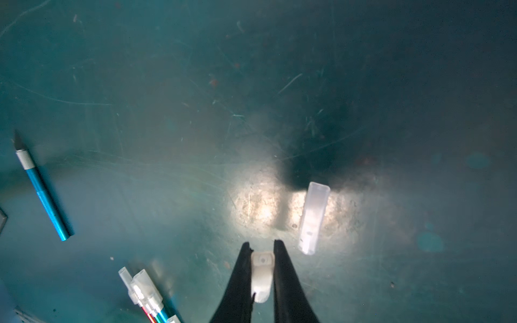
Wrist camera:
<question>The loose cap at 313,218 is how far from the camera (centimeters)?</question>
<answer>Roughly 10.9 centimeters.</answer>
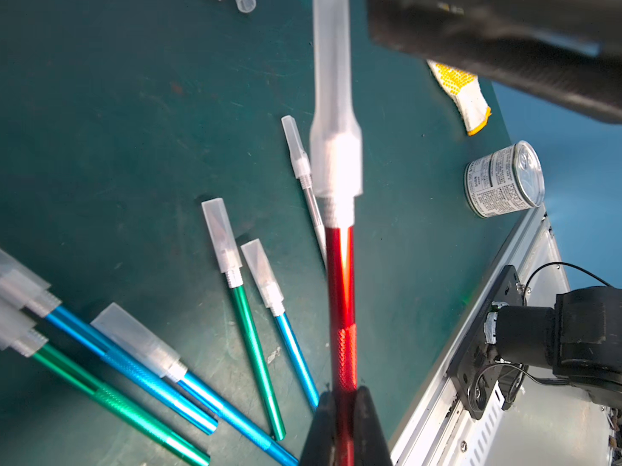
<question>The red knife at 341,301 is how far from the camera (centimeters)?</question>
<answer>Roughly 7.6 centimeters.</answer>
